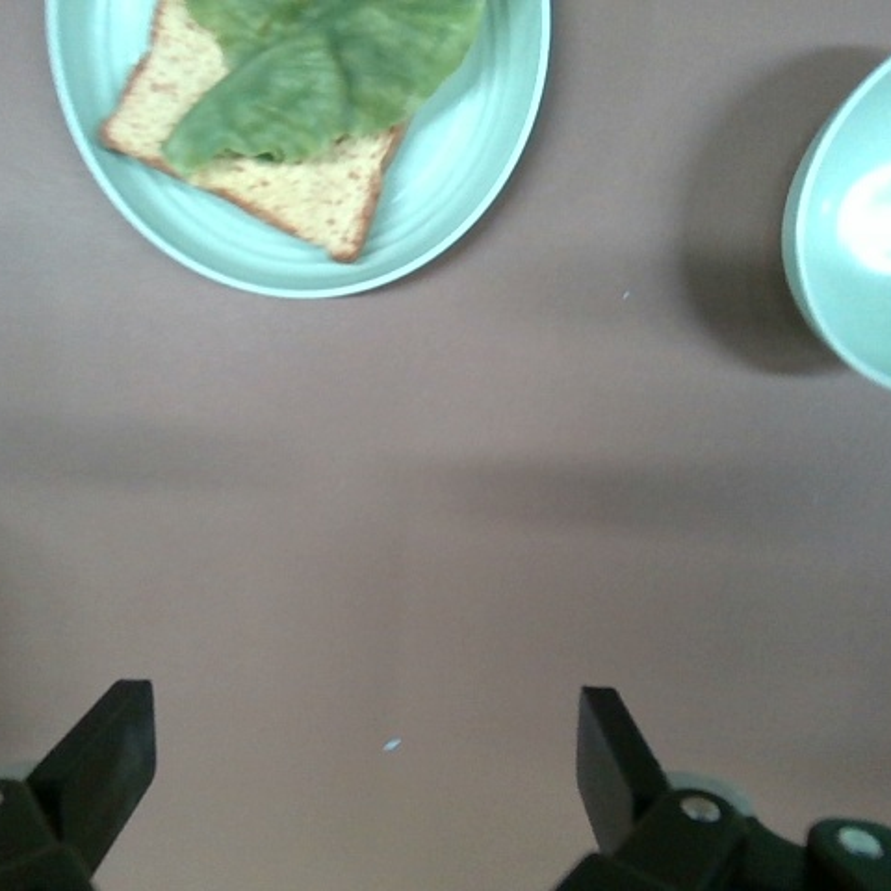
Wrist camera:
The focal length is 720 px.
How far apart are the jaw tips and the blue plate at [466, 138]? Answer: 23.9 centimeters.
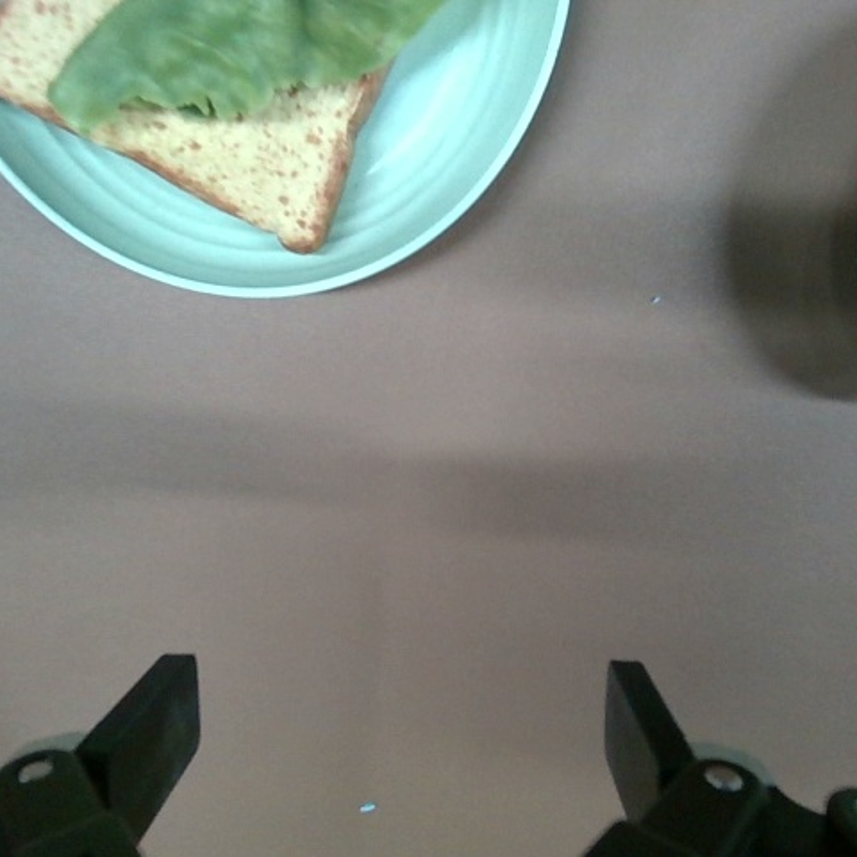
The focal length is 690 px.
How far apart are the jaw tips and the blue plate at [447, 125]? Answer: 17.4 centimeters.
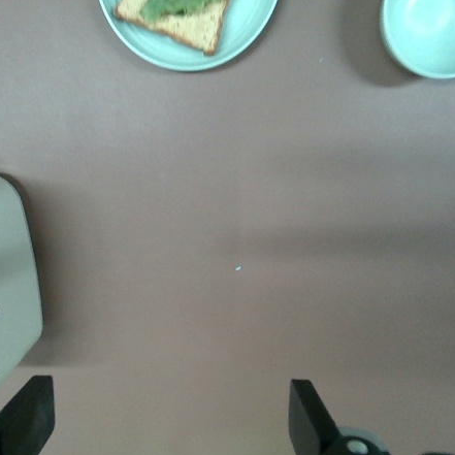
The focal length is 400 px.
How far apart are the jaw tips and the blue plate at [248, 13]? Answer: 42.1 centimeters.
